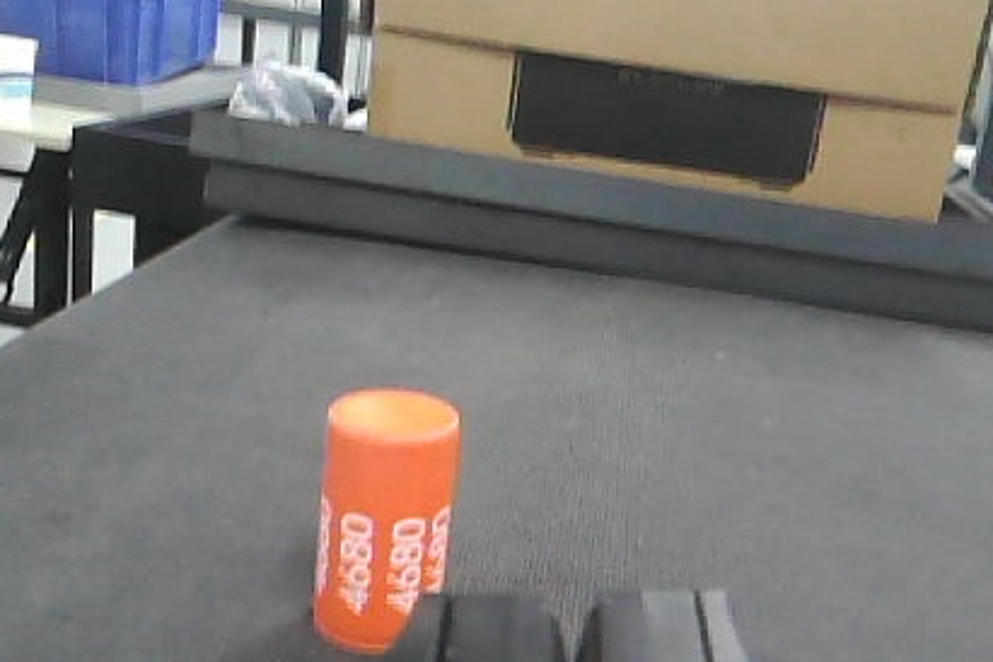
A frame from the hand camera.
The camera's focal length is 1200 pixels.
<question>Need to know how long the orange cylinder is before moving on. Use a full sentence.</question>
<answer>Judging from the image, the orange cylinder is about 87 millimetres long.</answer>
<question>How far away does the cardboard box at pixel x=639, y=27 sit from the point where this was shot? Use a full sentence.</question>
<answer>Looking through the camera, the cardboard box at pixel x=639, y=27 is about 894 millimetres away.</answer>
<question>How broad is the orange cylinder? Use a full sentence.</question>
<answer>The width of the orange cylinder is 42 millimetres.</answer>
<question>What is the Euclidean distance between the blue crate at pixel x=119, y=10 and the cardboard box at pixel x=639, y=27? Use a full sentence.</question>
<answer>The blue crate at pixel x=119, y=10 and the cardboard box at pixel x=639, y=27 sit about 836 millimetres from each other.</answer>
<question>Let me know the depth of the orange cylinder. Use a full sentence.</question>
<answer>The range from the camera to the orange cylinder is 383 millimetres.</answer>
